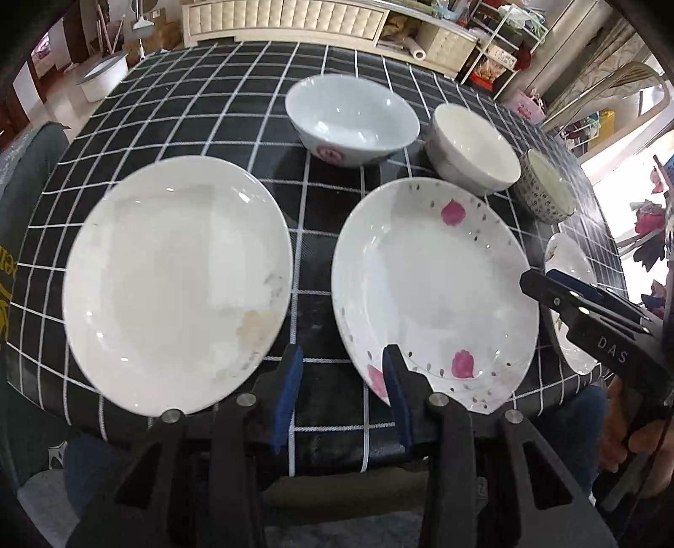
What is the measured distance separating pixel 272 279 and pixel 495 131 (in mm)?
290

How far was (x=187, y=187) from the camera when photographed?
0.151 m

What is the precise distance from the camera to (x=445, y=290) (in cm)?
19.8

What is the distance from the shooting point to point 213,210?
0.159 metres

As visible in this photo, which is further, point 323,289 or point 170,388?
point 323,289

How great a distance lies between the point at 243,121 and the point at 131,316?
21.1 centimetres

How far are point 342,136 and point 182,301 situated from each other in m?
0.193

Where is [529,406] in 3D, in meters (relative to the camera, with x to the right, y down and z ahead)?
(0.193, 0.127, 0.189)

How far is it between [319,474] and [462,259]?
20.6 centimetres

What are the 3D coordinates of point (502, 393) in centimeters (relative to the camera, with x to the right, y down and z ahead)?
(12.2, 8.4, 15.4)

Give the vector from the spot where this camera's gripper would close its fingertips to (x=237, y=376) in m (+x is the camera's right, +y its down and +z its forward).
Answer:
(-0.058, 0.018, 0.001)

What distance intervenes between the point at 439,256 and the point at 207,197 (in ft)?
0.609

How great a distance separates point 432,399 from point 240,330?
0.119 metres

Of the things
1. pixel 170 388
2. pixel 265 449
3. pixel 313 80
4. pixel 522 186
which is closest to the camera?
pixel 265 449

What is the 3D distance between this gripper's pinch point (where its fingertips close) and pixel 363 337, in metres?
0.032

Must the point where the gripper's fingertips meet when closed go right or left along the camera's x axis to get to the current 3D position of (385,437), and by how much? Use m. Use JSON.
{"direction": "right", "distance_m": 0.031}

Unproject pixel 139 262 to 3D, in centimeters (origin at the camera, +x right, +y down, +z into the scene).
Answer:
(-14.0, -1.4, 13.9)

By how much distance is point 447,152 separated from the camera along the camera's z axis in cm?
19.5

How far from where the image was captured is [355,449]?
15.0 cm

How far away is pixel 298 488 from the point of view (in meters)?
0.136

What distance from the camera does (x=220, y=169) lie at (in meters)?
0.152

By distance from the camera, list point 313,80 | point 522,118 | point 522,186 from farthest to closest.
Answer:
point 522,118
point 522,186
point 313,80

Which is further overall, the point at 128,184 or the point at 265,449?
the point at 128,184

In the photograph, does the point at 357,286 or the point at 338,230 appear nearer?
the point at 357,286

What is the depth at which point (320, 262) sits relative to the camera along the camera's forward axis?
18.8 cm

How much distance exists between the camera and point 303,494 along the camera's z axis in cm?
13.6

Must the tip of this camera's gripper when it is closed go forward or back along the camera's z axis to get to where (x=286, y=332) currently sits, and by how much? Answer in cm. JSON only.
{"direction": "forward", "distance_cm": 3.7}
